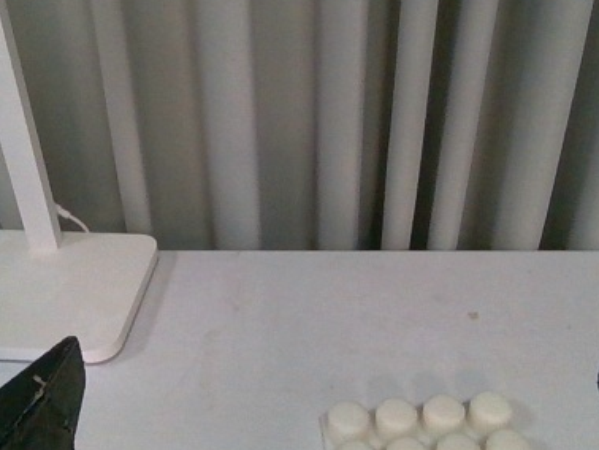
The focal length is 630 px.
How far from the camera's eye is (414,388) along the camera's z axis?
0.465 metres

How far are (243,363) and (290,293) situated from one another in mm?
94

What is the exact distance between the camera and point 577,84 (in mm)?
574

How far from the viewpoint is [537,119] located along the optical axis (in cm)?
55.8

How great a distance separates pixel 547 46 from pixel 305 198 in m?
0.265

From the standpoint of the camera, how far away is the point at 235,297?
0.553 meters

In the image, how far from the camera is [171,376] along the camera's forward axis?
1.546ft

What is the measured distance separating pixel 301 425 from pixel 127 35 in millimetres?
366

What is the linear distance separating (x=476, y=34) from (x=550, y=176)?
15.6 cm

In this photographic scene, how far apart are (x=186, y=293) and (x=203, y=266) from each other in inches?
1.72

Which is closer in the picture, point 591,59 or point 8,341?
point 8,341

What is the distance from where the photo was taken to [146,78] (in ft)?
1.914

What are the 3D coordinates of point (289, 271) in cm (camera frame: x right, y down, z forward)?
(-1.0, 4.3, 58.6)

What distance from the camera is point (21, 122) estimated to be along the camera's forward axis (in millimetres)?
501

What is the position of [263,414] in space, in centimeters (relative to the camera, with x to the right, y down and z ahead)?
(-2.5, 13.2, 44.2)

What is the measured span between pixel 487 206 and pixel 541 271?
3.49 inches

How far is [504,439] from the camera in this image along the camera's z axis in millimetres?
407

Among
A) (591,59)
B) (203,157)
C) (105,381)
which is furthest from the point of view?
(203,157)

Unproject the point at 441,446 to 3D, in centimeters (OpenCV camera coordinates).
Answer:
(9.0, 14.1, 40.7)

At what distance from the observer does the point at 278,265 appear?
59.4 cm

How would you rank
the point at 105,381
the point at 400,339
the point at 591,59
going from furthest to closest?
the point at 591,59, the point at 400,339, the point at 105,381

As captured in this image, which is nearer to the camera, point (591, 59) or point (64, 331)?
point (64, 331)

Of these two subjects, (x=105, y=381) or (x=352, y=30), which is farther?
(x=352, y=30)
